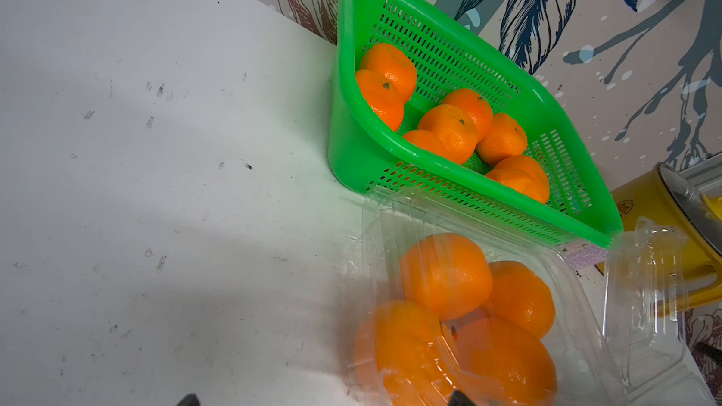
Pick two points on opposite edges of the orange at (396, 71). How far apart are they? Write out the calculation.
Actual span: about 6.9 cm
Edges: (368, 50), (415, 86)
Span in pixels = sqrt((415 - 368)^2 + (86 - 50)^2) = 59 px
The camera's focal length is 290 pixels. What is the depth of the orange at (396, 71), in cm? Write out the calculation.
Depth = focal length * actual span / span in pixels = 290 * 6.9 / 59 = 33.9 cm
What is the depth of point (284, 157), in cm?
28.6
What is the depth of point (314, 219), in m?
0.270
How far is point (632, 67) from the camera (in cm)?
46.0
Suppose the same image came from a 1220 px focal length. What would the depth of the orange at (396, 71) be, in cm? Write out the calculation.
Depth = focal length * actual span / span in pixels = 1220 * 6.9 / 59 = 142.7 cm
